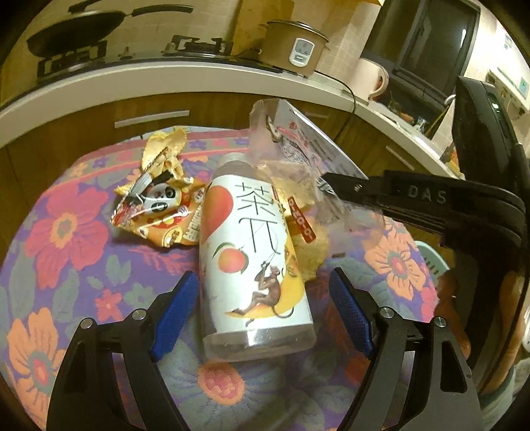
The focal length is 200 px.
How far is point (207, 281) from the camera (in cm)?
10.5
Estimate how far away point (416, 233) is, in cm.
66.5
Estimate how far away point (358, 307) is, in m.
0.079
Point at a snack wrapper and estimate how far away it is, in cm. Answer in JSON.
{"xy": [159, 208], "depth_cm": 16.4}
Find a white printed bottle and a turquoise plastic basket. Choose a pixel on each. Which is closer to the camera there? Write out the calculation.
White printed bottle: pixel (254, 306), depth ≈ 9.0 cm
Turquoise plastic basket: pixel (437, 265), depth ≈ 39.5 cm
Comparison: 9.0 < 39.5
Answer: white printed bottle
